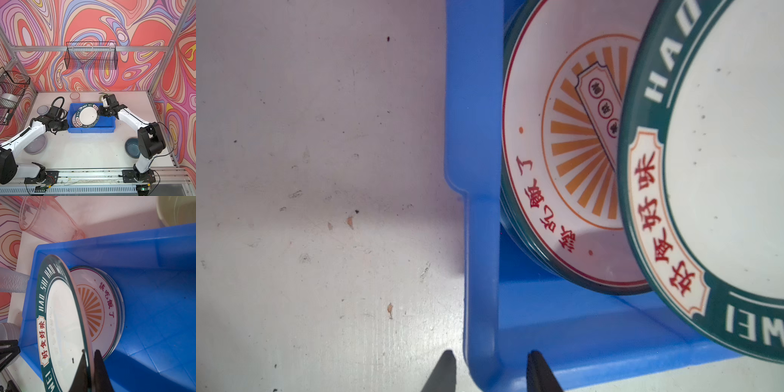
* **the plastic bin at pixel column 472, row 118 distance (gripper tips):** 3 inches
